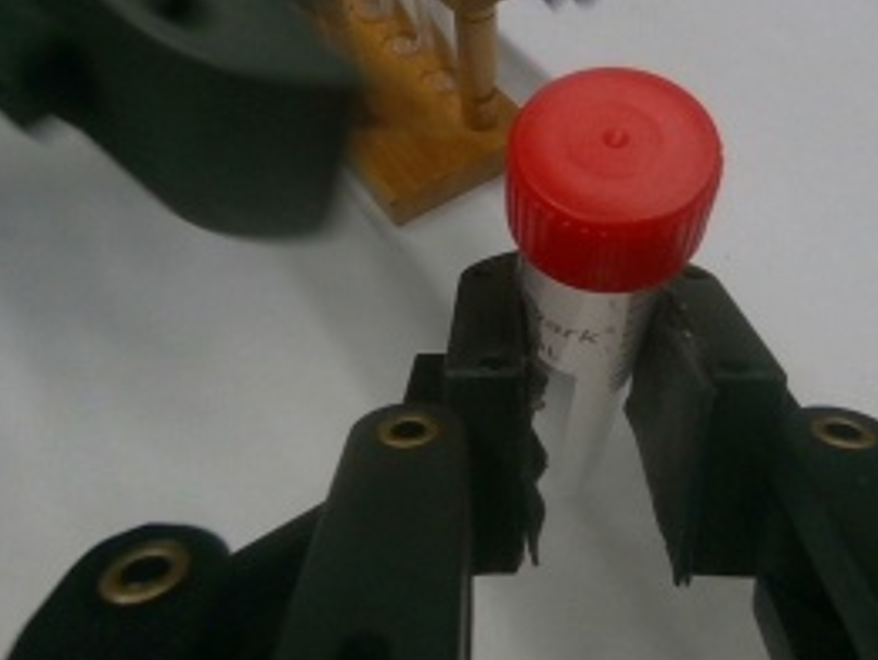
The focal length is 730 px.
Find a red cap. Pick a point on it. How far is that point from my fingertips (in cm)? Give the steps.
Where the fingertips would meet: at (568, 335), depth ≈ 11.2 cm
Red cap: at (613, 149), depth ≈ 6.2 cm
Ahead = object depth − fingertip depth = 6.2 − 11.2 = -5.0 cm
Right of the fingertips ≈ 0.0 cm
Down from the fingertips ≈ -1.9 cm
Total distance = √(ahead² + right² + down²) = √((-5.0)² + 0.0² + (-1.9)²) = 5.3 cm
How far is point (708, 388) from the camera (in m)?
0.074
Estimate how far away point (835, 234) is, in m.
0.273
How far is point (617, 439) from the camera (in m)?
0.224
